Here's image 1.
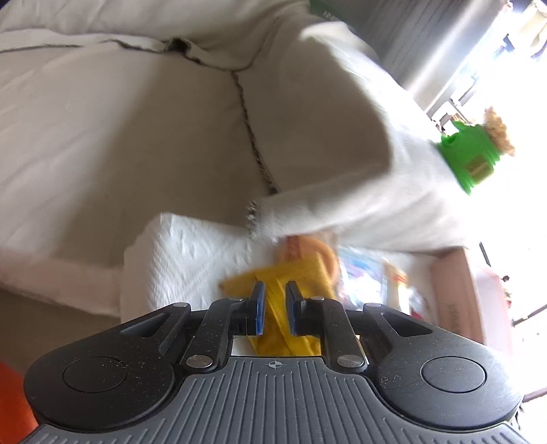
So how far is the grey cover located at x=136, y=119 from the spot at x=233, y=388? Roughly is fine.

Best guess: 40 centimeters.

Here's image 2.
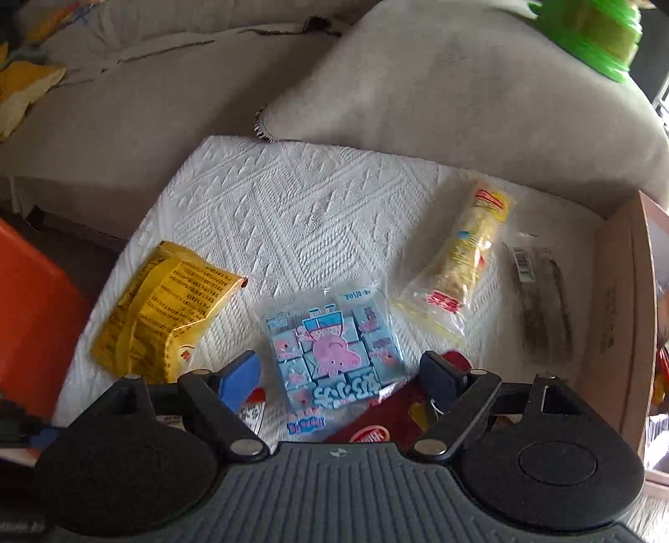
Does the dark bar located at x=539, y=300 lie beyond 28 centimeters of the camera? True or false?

false

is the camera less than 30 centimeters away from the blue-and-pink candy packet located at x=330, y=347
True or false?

true

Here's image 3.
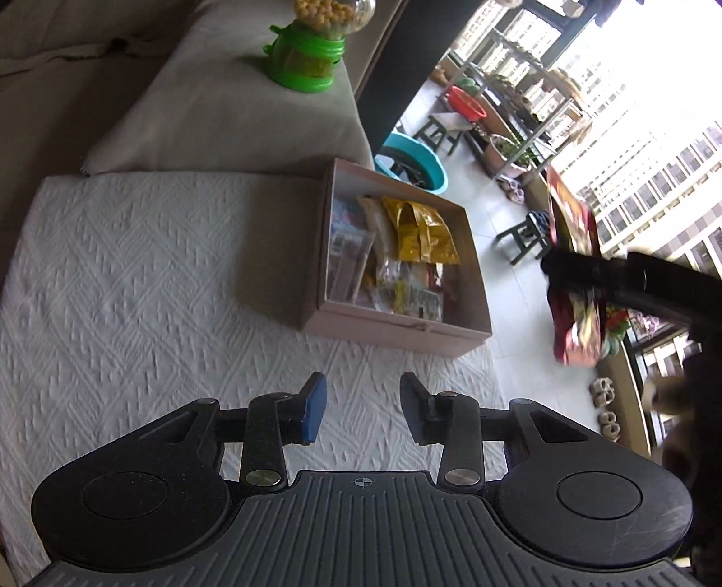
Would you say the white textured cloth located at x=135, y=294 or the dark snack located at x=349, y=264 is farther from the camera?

The dark snack is further away.

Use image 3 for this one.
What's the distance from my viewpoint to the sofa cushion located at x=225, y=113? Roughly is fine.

About 30 centimeters from the camera.

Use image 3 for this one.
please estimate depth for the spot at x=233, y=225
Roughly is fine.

Approximately 36 centimeters.

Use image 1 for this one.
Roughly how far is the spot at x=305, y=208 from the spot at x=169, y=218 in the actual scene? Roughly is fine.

About 11 centimeters apart.

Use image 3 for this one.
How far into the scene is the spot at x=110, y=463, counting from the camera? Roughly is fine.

Somewhere near 5 centimeters.

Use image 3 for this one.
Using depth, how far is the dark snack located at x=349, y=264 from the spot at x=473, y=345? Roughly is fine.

roughly 17 centimeters

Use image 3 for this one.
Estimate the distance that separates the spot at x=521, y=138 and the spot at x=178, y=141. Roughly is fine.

Somewhere around 239 centimeters.

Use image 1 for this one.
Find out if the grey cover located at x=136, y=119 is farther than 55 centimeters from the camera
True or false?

false

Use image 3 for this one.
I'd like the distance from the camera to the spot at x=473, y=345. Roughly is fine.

About 37 centimeters from the camera.

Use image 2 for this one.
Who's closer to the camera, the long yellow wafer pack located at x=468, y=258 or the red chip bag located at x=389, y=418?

It looks like the red chip bag is nearer.

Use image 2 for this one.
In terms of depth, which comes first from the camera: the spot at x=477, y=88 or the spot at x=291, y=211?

The spot at x=477, y=88 is nearer.

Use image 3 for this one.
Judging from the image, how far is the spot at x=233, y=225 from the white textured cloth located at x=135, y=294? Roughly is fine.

Just about 14 centimeters.

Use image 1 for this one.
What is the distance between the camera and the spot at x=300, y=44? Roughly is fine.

35 centimeters or so.

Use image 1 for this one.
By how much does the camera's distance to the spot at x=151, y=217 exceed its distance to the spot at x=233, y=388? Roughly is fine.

The gap is 23 centimeters.

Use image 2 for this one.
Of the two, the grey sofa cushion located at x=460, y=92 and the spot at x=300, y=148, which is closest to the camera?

the grey sofa cushion located at x=460, y=92

